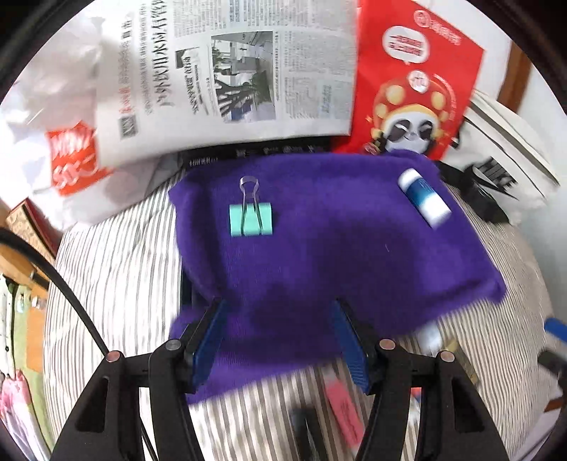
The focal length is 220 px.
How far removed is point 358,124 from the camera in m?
0.237

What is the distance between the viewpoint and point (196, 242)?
18.0 centimetres

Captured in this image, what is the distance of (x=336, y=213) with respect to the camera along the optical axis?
235 millimetres

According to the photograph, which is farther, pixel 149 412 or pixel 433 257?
pixel 433 257

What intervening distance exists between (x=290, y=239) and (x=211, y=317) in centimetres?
13.5

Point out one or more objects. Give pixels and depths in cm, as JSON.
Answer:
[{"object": "purple towel", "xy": [336, 248], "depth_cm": 21.1}, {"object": "green binder clip", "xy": [251, 219], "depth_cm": 21.2}]

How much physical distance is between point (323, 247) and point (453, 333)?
0.581ft

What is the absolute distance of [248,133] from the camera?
0.630 feet

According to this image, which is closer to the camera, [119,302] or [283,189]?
[119,302]

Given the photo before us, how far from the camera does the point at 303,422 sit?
123 millimetres

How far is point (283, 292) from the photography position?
186 millimetres

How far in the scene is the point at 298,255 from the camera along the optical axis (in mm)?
205

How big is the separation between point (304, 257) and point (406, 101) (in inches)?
9.86

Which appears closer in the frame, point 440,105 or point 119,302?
point 119,302

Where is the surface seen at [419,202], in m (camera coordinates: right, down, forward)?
(0.178, -0.055, 0.231)

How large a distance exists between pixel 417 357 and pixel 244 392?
13.4 cm

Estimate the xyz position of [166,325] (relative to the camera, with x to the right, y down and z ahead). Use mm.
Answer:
(-102, 72, 170)

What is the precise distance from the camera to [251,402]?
139mm
